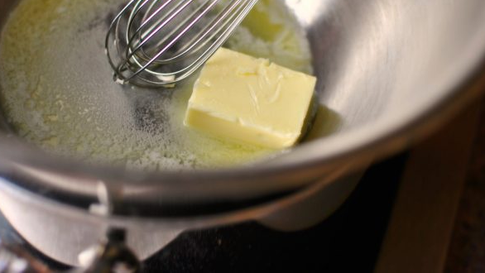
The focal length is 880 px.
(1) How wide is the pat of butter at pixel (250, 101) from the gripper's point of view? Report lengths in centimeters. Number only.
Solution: 4.7
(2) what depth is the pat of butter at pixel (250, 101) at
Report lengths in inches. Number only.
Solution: 14.2
